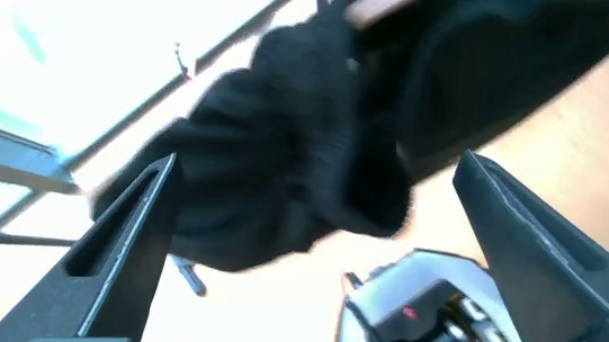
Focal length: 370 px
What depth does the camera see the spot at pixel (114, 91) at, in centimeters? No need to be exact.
140 cm.

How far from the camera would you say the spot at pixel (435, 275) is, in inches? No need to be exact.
39 in.

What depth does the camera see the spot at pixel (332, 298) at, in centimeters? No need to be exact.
125 cm.

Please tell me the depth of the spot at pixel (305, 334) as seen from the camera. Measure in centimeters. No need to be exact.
122 cm.

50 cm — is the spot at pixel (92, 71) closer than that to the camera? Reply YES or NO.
NO.

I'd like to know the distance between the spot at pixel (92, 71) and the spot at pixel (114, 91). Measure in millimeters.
144 mm.

